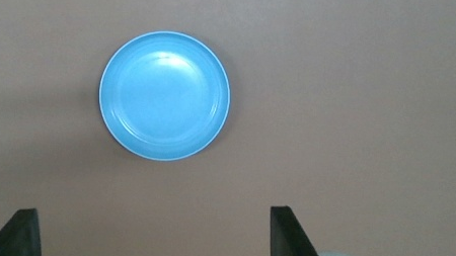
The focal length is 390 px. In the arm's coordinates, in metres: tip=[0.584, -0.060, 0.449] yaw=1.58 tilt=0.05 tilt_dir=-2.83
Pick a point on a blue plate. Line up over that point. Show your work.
Blue plate: at (164, 96)
Going straight down, the gripper lands at: (176, 88)
Offset right in the image ≈ -0.018 m
Offset up in the image ≈ -0.013 m
Image right, in the arm's axes = (cos(yaw), sin(yaw)) = (cos(1.58), sin(1.58)) = (-0.009, 1.000)
Image up, in the arm's axes = (-sin(yaw), cos(yaw)) = (-1.000, -0.009)
Move = offset right * image right + offset up * image up = -0.018 * (-0.009, 1.000) + (-0.013) * (-1.000, -0.009) = (0.013, -0.018) m
Goal = tip + move = (0.584, -0.060) + (0.013, -0.018) = (0.597, -0.078) m
Distance to move = sqrt(0.013^2 + (-0.018)^2) = 0.022 m
Lined up to begin with (within 0.02 m)? 0.022 >= 0.02, so no
